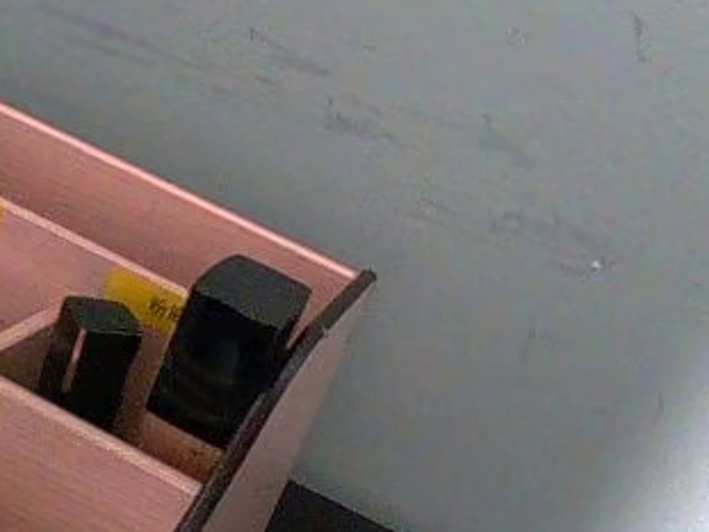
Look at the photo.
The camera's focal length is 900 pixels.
closest to lens, the surface at x=117, y=234 or the surface at x=58, y=485: The surface at x=58, y=485
camera-to-surface at x=587, y=473 distance: 41.7 cm
closer to camera (the surface at x=190, y=418 vs the surface at x=425, y=494): The surface at x=190, y=418
camera-to-surface at x=377, y=5 distance: 38.2 cm
the surface at x=489, y=115 distance to camera: 38.5 cm
the surface at x=117, y=234 to the surface at x=489, y=115 straight line: 16.0 cm
